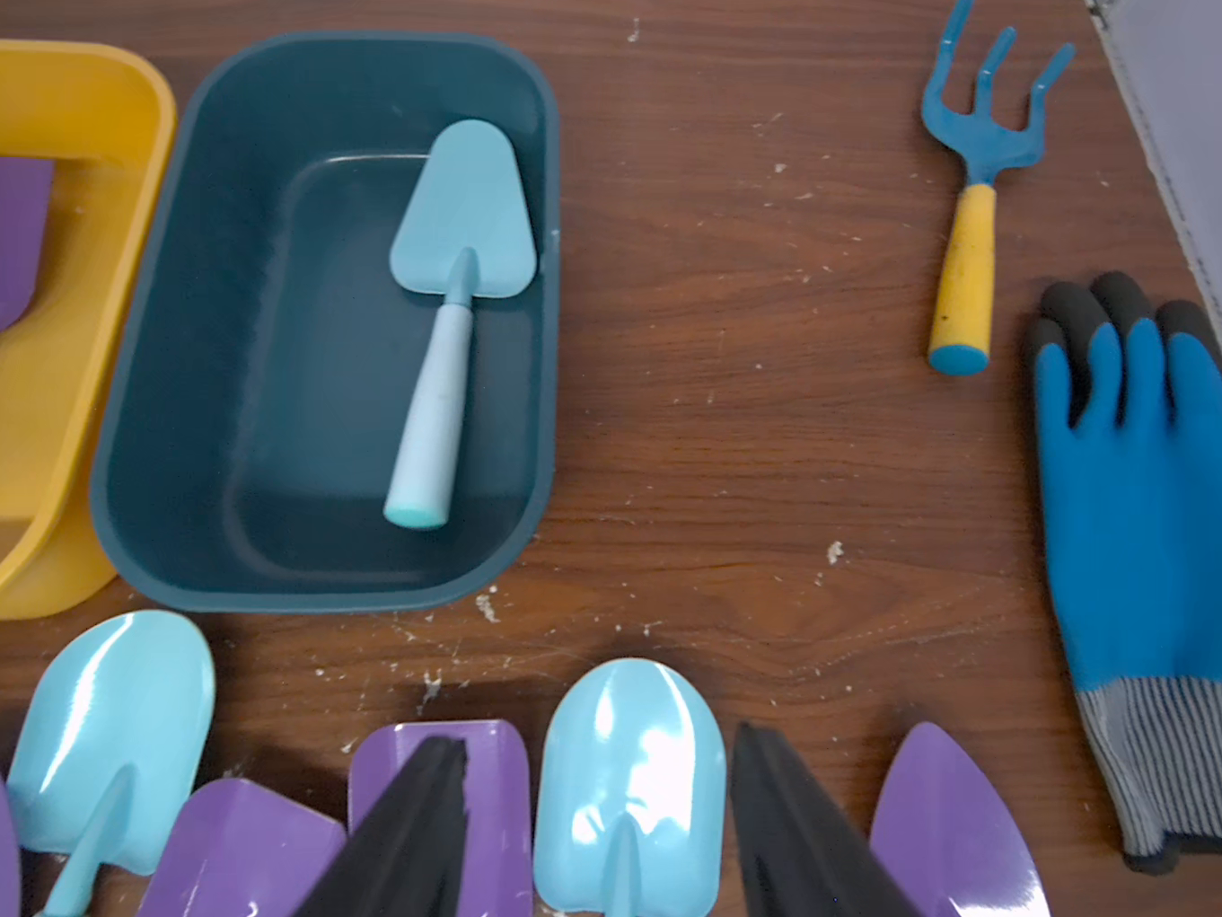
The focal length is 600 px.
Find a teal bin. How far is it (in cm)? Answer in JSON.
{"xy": [250, 349], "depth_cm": 30.0}
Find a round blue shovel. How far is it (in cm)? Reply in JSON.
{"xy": [634, 825], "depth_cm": 23.7}
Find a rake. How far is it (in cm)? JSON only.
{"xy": [972, 163], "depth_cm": 35.3}
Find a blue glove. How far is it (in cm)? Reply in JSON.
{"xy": [1156, 517], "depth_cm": 28.3}
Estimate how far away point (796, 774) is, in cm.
7.7
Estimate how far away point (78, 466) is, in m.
0.223
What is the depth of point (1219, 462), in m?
0.281
